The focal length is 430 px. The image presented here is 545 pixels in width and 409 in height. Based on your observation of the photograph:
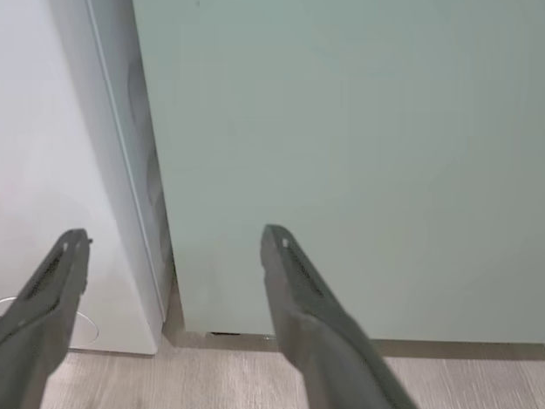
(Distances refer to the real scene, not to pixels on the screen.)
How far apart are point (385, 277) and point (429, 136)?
146 mm

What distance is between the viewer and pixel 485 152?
27.6cm

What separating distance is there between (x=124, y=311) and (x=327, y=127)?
26.6 centimetres

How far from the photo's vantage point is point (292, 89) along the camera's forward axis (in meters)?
0.23

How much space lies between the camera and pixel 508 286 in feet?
1.27

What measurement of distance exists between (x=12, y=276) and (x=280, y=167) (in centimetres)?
26.4

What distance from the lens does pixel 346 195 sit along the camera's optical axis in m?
0.30

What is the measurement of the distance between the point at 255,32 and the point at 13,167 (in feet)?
0.58

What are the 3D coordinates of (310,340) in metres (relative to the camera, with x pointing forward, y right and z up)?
(0.078, 0.006, -0.023)

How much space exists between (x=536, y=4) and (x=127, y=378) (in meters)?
0.49

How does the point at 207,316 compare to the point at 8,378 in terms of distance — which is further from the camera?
the point at 207,316

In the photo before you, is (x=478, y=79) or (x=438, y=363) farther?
(x=438, y=363)

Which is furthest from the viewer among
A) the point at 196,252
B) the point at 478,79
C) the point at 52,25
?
the point at 196,252

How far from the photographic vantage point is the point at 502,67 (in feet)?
0.76

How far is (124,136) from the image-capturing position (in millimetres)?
269

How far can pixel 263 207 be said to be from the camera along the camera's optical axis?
30.0 centimetres

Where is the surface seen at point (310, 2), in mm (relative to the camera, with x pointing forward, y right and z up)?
(196, 18, 92)

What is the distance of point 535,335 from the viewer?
458 millimetres

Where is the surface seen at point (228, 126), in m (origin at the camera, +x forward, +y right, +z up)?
(0.245, -0.025, 0.044)

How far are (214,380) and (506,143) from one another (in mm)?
376

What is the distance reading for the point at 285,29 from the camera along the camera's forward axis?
205mm

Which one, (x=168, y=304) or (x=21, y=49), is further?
(x=168, y=304)

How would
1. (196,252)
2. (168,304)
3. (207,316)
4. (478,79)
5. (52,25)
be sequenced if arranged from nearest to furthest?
1. (52,25)
2. (478,79)
3. (196,252)
4. (207,316)
5. (168,304)
